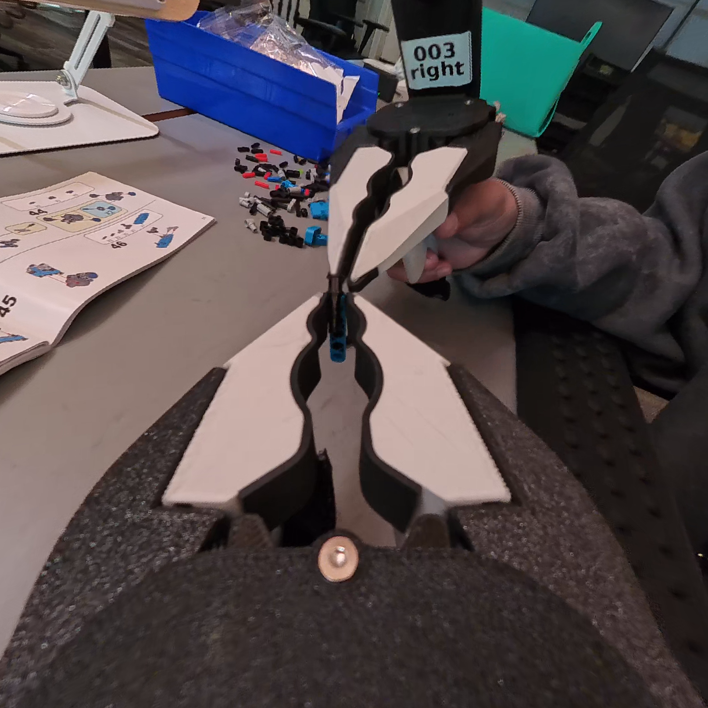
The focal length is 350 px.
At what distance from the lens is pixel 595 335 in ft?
1.141

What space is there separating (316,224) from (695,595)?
38.7cm

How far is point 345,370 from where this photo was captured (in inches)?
9.90

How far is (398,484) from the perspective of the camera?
0.231 feet

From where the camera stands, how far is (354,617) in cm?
4.8

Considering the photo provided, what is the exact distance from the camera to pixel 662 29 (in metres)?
4.400

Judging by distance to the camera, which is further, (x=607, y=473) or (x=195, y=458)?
(x=607, y=473)

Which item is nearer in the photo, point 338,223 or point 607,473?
point 338,223

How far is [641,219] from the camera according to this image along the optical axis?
1.037 ft

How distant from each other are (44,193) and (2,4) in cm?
314.2

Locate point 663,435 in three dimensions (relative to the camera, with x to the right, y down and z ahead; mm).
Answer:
(245, 63, 296)

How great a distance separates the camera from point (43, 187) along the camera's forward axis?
28.3 centimetres

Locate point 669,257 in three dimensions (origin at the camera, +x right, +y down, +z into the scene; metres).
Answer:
(0.280, -0.088, 0.320)

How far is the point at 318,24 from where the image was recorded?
1822 mm

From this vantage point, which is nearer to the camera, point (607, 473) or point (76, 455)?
point (76, 455)

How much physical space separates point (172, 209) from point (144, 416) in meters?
0.217

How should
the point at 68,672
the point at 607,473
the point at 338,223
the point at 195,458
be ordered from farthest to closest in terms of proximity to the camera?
the point at 607,473
the point at 338,223
the point at 195,458
the point at 68,672

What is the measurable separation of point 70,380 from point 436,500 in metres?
0.209

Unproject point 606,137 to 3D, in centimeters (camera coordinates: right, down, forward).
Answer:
(83.6, -73.1, 116.0)

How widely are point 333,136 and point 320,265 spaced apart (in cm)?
24.6

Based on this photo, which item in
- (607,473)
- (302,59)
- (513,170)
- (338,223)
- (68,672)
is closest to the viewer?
(68,672)

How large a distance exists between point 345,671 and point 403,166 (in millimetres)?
227

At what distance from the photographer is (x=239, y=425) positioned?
78mm
